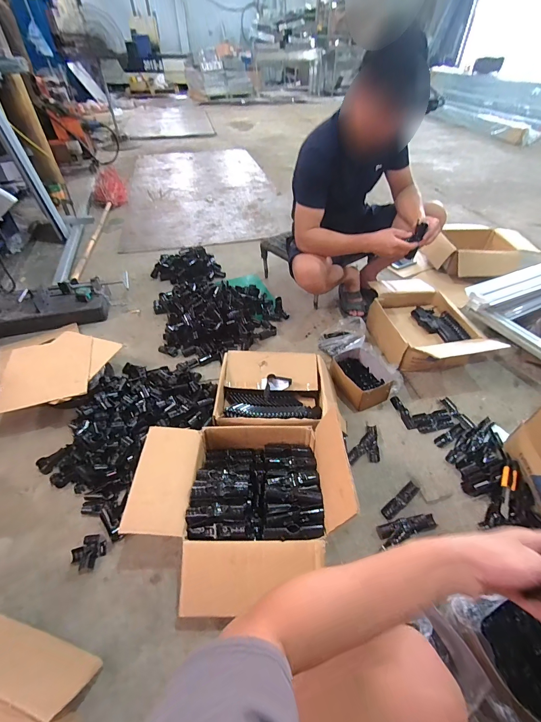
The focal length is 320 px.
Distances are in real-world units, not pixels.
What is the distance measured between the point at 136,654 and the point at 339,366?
90.9cm

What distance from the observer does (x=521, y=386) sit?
117.6 centimetres

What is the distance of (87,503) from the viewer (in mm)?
845

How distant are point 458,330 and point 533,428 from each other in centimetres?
50.4

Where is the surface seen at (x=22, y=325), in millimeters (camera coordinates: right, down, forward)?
(-1038, -148, 1357)

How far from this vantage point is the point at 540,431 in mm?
838

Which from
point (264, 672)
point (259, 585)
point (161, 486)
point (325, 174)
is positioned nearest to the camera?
point (264, 672)

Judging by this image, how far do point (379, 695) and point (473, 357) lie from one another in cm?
121.0

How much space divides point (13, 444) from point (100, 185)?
2.114 m

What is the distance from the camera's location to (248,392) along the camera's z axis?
3.438 ft

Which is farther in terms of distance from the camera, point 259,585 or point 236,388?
point 236,388

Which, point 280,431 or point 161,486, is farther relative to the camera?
point 280,431

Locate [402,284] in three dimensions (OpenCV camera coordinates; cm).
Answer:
(57.9, -33.8, 142.5)

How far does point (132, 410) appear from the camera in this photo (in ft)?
3.300

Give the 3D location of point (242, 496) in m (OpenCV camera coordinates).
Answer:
(-0.064, 0.311, 0.743)

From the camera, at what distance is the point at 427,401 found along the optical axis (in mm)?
1134

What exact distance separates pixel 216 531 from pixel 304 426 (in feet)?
1.122

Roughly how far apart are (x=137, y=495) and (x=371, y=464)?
64.2 centimetres

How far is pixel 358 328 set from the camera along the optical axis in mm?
1341

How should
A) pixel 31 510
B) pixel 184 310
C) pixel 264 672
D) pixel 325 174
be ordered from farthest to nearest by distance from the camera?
pixel 184 310, pixel 325 174, pixel 31 510, pixel 264 672

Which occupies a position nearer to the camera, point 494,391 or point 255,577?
point 255,577

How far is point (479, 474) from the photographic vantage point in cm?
90.9

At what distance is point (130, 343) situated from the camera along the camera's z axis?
51.89 inches
